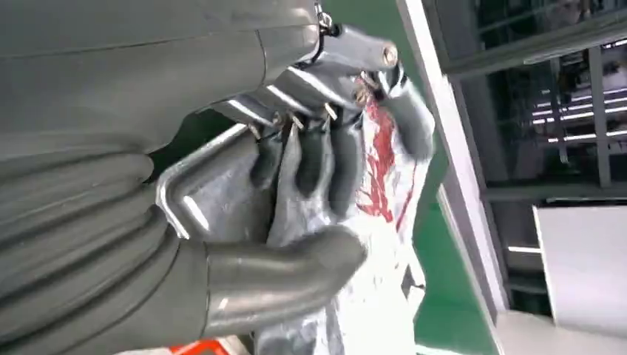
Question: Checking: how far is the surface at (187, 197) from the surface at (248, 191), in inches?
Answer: 2

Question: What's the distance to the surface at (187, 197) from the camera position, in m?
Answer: 0.20

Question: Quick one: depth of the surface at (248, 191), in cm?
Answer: 24

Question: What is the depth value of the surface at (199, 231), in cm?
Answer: 20

